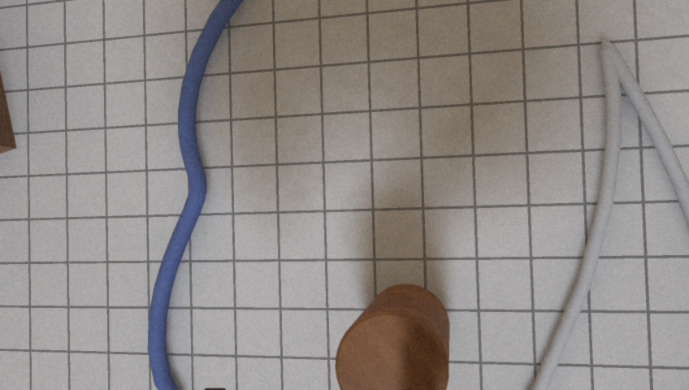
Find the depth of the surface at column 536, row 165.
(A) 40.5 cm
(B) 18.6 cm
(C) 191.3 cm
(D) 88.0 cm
B
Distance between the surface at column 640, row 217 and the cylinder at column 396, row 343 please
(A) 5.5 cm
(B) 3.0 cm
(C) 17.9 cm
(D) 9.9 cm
D
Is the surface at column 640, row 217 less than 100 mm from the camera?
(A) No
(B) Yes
A
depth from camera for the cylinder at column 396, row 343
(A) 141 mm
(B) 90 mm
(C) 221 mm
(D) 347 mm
A
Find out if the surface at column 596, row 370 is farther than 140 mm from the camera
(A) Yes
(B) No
A
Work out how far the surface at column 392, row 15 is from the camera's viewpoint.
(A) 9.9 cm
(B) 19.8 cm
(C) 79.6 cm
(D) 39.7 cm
B
